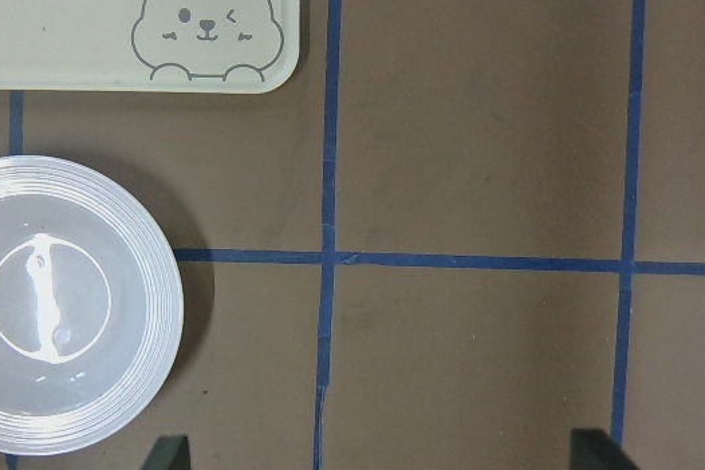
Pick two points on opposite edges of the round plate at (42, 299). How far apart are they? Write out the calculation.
True size ≈ 22.3 cm
Edge pixels: (40, 157), (40, 453)
Apparent size = 453 − 157 = 296 px
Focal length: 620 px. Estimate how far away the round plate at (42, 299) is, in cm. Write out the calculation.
Depth = focal length × true size / apparent size = 620 × 22.3 / 296 = 46.7 cm
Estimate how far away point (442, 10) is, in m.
0.48
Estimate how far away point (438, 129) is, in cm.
48.8
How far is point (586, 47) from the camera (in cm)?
48.7
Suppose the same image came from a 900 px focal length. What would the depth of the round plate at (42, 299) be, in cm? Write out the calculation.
Depth = focal length × true size / apparent size = 900 × 22.3 / 296 = 67.8 cm
